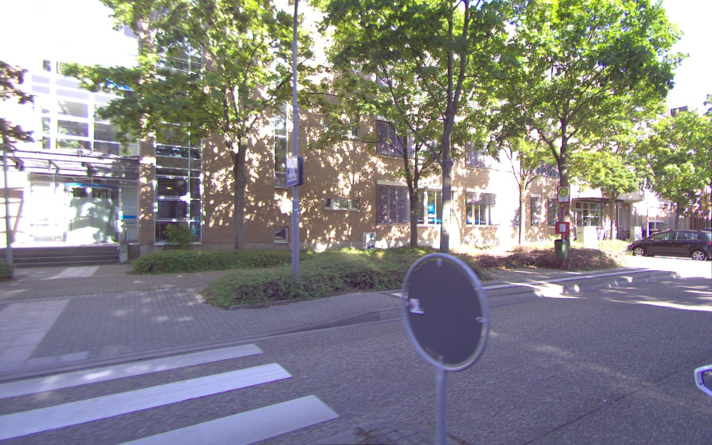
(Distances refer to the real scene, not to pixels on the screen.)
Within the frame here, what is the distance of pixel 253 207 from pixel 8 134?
10760mm

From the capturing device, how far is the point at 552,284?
959 centimetres

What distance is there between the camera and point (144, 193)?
14984mm

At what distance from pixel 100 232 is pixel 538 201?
99.4 feet

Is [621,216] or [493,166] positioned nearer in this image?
[493,166]

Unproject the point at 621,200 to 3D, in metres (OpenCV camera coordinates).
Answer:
(27.21, -2.48, 37.83)

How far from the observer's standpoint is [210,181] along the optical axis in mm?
16325

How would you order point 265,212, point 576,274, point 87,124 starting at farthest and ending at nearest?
point 87,124
point 265,212
point 576,274

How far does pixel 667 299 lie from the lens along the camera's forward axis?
8024 mm

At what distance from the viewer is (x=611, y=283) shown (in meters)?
10.8

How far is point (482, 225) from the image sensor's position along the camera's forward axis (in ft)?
87.3

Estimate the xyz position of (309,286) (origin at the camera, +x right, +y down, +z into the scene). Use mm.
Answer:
(-1056, 1273, 7885)

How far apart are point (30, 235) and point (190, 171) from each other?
7.95m

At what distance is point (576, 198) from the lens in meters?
33.7

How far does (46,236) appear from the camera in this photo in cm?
1767

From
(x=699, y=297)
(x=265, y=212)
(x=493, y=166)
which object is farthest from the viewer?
(x=493, y=166)

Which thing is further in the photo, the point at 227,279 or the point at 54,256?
the point at 54,256

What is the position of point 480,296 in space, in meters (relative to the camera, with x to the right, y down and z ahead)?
(2.70, 1.52, 8.08)

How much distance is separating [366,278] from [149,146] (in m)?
11.7

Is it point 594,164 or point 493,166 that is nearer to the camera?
point 594,164

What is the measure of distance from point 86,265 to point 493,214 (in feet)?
79.4

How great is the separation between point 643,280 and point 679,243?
1202 centimetres

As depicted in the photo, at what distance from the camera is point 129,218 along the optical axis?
64.0 feet
